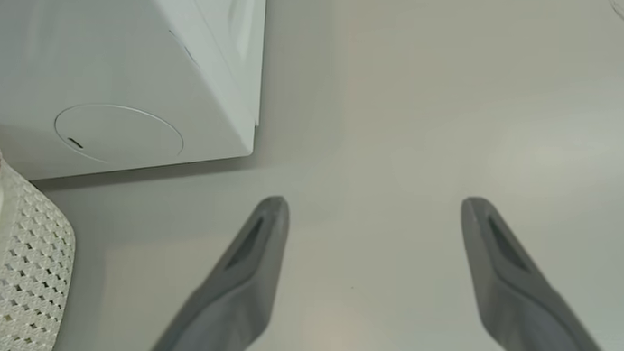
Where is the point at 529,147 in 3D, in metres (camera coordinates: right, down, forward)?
(0.232, -0.030, 0.450)

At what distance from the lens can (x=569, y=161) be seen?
0.434 meters

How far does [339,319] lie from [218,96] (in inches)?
8.89

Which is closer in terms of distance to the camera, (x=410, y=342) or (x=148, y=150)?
(x=410, y=342)

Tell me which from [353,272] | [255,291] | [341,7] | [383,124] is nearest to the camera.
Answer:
[255,291]

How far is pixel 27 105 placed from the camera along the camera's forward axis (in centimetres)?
38.7

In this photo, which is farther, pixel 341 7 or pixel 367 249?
pixel 341 7

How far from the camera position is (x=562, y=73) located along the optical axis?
0.490m

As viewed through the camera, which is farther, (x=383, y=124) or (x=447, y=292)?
(x=383, y=124)

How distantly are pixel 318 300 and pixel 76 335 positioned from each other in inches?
9.25

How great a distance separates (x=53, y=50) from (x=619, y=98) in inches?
21.58

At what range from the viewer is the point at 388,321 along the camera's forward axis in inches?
15.36

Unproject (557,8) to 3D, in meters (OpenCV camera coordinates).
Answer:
(0.320, -0.219, 0.541)

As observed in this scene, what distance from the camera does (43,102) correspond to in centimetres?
38.6

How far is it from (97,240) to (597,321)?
1.613 ft

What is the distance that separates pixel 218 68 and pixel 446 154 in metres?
0.248

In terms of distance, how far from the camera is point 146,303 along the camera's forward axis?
443 millimetres

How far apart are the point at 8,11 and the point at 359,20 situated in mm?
401

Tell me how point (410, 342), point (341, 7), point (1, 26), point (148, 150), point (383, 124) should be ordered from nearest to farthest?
point (1, 26)
point (410, 342)
point (148, 150)
point (383, 124)
point (341, 7)

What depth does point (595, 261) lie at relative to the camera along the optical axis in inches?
14.95

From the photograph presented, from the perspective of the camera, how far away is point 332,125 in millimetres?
508

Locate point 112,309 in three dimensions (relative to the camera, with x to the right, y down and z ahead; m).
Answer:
(-0.193, 0.130, 0.447)

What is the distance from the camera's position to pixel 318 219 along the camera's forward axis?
0.453 metres
